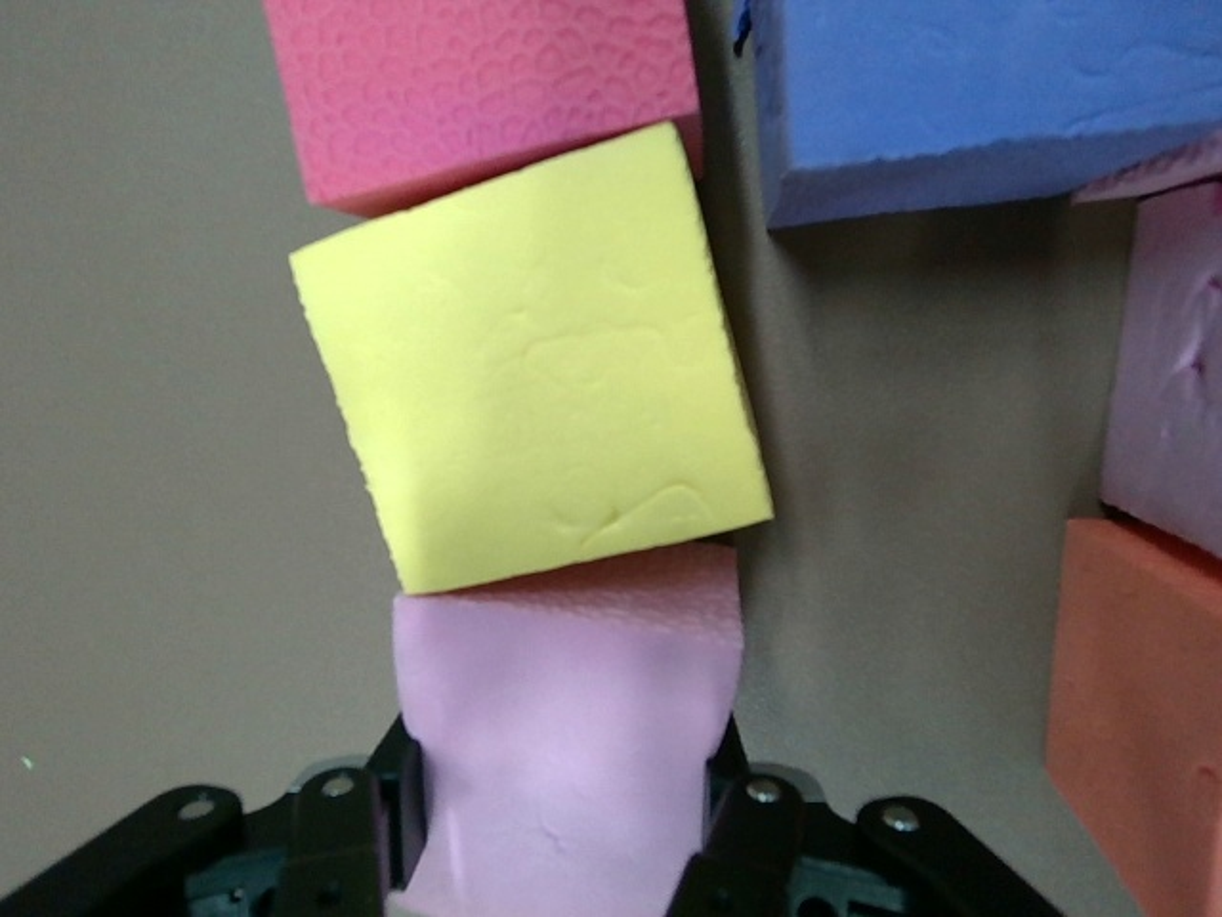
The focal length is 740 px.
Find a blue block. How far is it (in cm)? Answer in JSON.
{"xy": [898, 104], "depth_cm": 9.7}
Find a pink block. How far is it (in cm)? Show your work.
Pixel: (422, 100)
Edge pixels: (289, 107), (697, 107)
Size in the image = 697 − 289 = 408 px
True size ≈ 5.8 cm
Distance from the camera = focal length × true size / size in the image = 740 × 5.8 / 408 = 10.5 cm
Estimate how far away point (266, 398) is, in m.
0.180
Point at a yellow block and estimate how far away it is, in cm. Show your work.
Pixel: (524, 342)
Edge pixels: (347, 420), (723, 319)
Size in the image = √((723 − 347)² + (420 − 319)²) = 389 px
True size ≈ 6.0 cm
Distance from the camera = focal length × true size / size in the image = 740 × 6.0 / 389 = 11.4 cm
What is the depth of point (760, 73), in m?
0.124
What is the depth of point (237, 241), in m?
0.173
